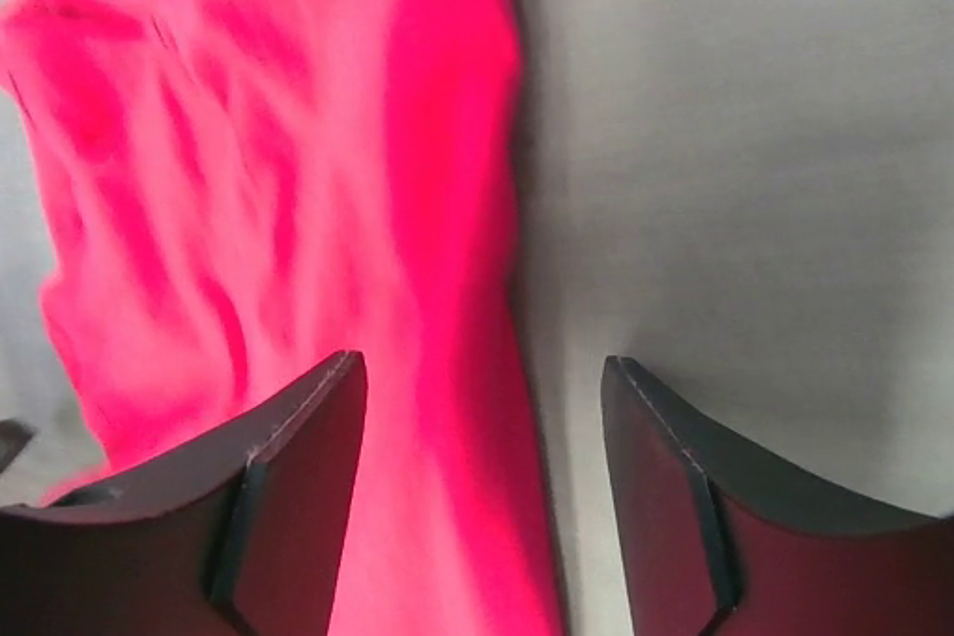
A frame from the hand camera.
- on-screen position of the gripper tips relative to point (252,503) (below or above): Above
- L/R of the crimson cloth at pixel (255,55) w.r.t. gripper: Left
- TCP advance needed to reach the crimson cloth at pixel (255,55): 3.5 in
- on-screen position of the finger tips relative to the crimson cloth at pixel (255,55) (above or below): Below
